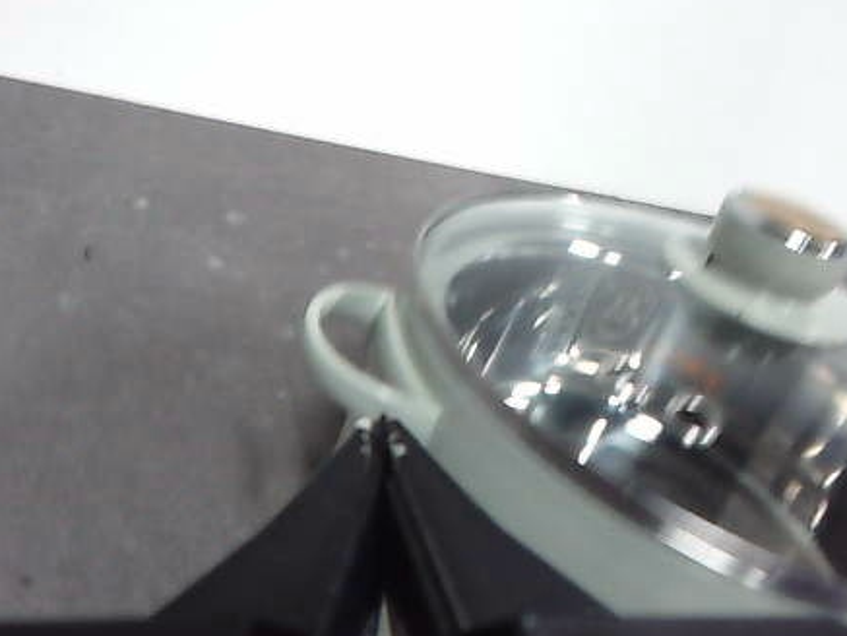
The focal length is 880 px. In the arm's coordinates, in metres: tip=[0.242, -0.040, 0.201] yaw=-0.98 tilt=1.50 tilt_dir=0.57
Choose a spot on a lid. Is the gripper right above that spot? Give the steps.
Lid: at (729, 456)
Where the gripper would land: below the image
Gap right in the image: about 0.189 m
Gap up in the image: about 0.208 m
Image right, in the arm's axes = (cos(yaw), sin(yaw)) = (cos(-0.98), sin(-0.98)) = (0.557, -0.830)
Image up, in the arm's axes = (-sin(yaw), cos(yaw)) = (0.830, 0.557)
Move = gap right * image right + gap up * image up = 0.189 * (0.557, -0.830) + 0.208 * (0.830, 0.557) = (0.278, -0.041) m
Goal = tip + move = (0.242, -0.040) + (0.278, -0.041) = (0.520, -0.081) m
Length of the move = sqrt(0.278^2 + (-0.041)^2) = 0.281 m
Lined up (within 0.02 m)? 0.281 >= 0.02, so no
